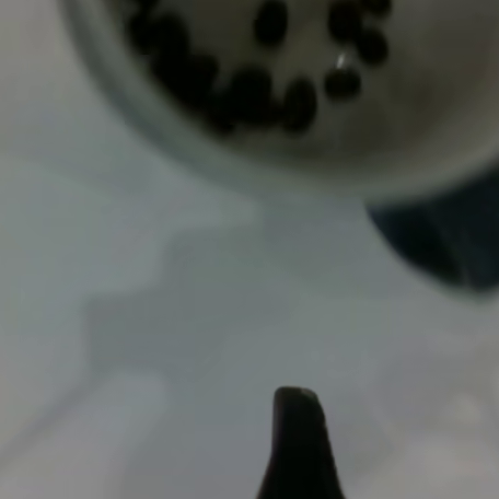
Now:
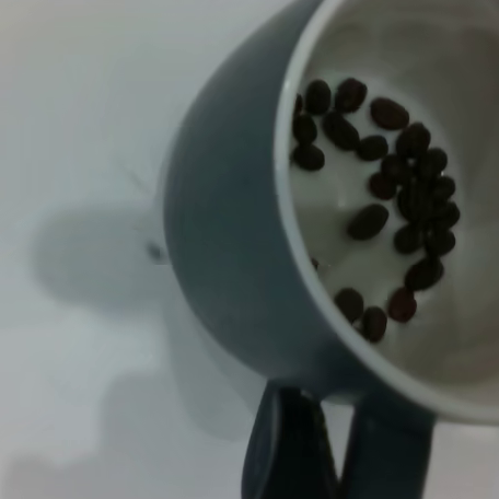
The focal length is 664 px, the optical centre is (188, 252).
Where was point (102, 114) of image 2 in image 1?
out of view
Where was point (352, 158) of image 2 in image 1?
out of view
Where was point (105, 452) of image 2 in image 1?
out of view
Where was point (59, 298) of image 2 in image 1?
out of view
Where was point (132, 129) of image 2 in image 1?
out of view
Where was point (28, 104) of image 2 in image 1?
out of view
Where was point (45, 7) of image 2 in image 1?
out of view
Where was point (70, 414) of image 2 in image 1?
out of view
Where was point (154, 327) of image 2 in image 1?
out of view
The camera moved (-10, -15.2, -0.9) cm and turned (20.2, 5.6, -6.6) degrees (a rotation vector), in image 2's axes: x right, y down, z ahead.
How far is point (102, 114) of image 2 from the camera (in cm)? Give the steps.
Same point in image 1: out of view, so can't triangulate
Depth by eye ≈ 19.5 cm
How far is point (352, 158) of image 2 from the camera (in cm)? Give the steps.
Same point in image 1: out of view, so can't triangulate
Depth by eye ≈ 20.1 cm
